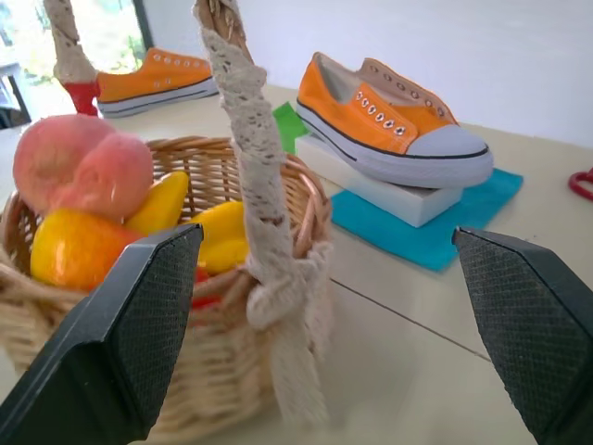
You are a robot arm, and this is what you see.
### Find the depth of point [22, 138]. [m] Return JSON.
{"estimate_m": 0.209}

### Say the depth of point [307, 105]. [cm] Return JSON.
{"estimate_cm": 42.3}

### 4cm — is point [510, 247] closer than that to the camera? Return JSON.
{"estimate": false}

